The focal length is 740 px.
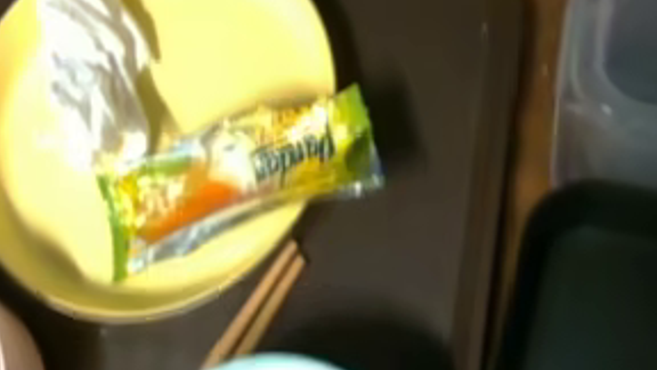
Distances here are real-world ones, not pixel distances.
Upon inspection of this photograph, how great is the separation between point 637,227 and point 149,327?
215 mm

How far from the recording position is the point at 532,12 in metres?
0.329

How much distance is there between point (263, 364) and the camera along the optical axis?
28.5 centimetres

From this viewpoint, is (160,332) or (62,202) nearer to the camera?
(160,332)

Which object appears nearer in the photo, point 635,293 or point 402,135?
point 635,293

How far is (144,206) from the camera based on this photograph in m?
0.338

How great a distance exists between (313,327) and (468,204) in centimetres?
8.5

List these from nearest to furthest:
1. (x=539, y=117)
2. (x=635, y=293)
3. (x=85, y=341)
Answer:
(x=635, y=293), (x=539, y=117), (x=85, y=341)

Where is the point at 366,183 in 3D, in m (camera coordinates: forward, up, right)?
(0.294, 0.000, 0.015)

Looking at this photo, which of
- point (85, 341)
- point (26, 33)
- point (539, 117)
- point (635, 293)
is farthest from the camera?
point (26, 33)

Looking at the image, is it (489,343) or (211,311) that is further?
(211,311)

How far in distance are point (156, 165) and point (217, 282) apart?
0.060 meters

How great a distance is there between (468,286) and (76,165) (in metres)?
0.185

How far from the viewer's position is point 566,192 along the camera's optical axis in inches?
10.61

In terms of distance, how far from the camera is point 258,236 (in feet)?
1.072

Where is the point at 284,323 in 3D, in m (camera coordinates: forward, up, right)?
(0.320, -0.061, -0.019)

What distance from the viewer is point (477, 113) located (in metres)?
0.322

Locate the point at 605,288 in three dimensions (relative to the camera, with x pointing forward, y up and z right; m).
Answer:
(0.291, -0.042, 0.112)

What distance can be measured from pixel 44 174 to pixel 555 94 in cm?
24.2

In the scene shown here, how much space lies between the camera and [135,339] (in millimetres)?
336

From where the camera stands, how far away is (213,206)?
0.325 m

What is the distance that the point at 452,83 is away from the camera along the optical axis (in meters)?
0.329

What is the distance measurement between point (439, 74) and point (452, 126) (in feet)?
0.083
